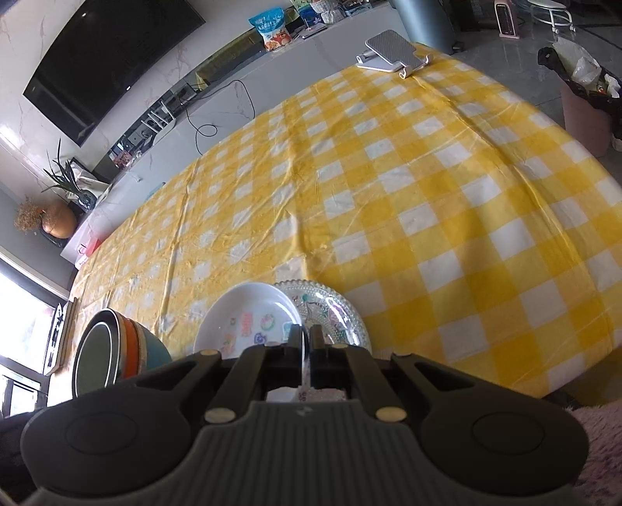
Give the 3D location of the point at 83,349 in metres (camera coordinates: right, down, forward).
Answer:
(-0.249, 0.097, 0.245)

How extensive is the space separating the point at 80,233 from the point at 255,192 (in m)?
2.320

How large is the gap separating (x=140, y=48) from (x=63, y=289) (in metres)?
2.233

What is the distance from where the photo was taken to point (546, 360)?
130mm

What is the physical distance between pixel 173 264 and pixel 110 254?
370 millimetres

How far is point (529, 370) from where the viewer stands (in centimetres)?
13.4

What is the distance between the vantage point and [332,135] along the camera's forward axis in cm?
36.6

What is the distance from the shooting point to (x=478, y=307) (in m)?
0.174

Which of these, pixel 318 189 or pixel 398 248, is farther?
pixel 318 189

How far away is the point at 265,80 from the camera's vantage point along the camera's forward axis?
1305 millimetres

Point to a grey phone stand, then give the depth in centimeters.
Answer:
(392, 53), 35.7 centimeters

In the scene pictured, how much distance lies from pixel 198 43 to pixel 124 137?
0.850 m

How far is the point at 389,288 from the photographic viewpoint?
219 mm

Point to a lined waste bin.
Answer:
(582, 105)

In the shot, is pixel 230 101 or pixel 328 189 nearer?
pixel 328 189

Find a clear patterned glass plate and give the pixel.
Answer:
(341, 315)

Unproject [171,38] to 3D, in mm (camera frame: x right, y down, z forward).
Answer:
(-742, -1231, 1121)

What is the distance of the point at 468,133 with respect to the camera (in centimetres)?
24.8

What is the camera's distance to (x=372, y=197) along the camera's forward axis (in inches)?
10.79

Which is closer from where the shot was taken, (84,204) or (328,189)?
(328,189)
